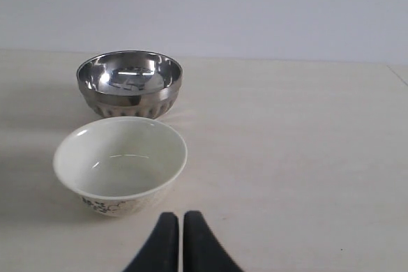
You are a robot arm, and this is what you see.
For alignment with the white bowl near (120, 163), the direction of travel is left.
Along the gripper's pointing direction, the white bowl near (120, 163) lies ahead of the fingertips by 0.26 meters.
